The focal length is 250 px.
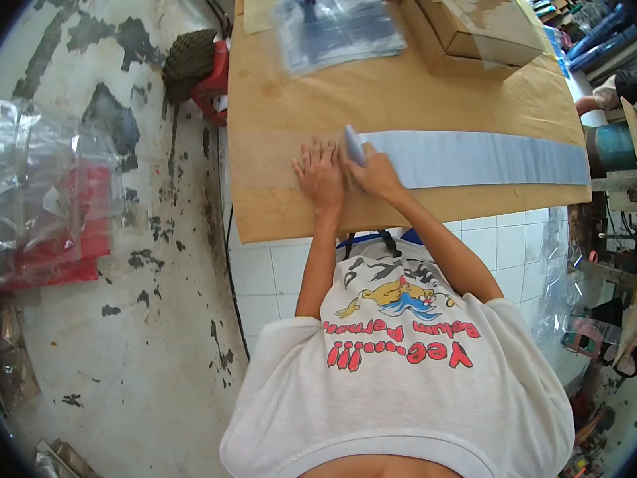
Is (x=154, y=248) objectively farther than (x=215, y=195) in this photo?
No

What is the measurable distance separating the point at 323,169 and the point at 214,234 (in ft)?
3.43

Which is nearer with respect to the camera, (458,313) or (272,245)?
(458,313)

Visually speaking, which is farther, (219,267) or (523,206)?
(219,267)

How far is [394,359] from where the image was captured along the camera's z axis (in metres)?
0.20

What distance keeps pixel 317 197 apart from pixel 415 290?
26.2 cm

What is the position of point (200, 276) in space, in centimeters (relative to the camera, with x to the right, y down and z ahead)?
(-59.6, 18.9, 112.2)

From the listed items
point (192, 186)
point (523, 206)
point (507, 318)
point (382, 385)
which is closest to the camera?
point (382, 385)

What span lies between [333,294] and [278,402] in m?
0.19

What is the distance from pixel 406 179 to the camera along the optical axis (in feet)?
1.58

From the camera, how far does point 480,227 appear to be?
1.29 metres

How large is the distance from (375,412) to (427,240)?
0.973ft

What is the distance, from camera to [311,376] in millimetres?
216

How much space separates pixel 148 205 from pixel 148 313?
41.0 centimetres

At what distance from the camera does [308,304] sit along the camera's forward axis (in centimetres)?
43.7

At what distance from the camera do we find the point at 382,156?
408mm

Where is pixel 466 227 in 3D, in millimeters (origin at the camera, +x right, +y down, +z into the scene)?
(918, -67, 1324)

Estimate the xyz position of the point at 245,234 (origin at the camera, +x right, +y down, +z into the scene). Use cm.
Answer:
(-16.4, -0.9, 53.6)

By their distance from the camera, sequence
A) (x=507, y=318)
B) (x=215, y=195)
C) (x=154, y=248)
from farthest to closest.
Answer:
(x=215, y=195)
(x=154, y=248)
(x=507, y=318)

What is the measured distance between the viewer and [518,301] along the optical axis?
4.234 ft

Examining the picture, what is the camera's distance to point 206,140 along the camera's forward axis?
4.002 ft

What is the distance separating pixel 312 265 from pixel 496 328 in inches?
13.11

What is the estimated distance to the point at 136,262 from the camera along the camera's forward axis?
69.8 centimetres
